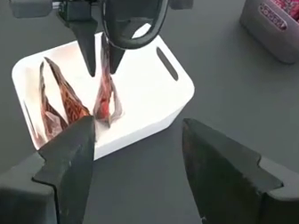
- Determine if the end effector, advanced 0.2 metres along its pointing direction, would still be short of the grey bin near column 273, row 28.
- yes
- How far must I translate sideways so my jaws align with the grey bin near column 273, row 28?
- Close to 0.237 metres right.
